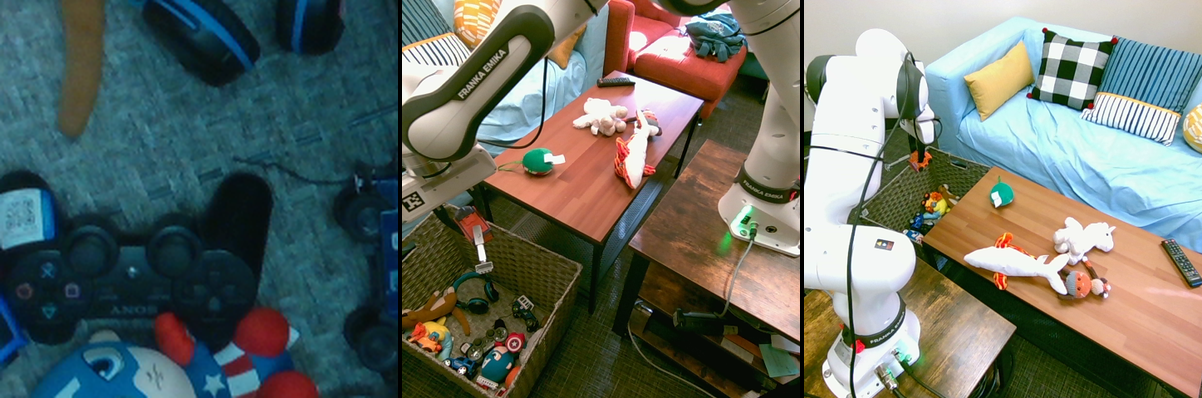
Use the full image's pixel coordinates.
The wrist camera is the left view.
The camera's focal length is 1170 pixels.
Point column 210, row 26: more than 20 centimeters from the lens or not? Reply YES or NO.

YES

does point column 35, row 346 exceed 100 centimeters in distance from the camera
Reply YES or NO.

NO

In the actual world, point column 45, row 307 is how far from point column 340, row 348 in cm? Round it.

12 centimeters

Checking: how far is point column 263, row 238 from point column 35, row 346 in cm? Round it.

10 centimeters

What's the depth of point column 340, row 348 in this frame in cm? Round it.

46 centimeters

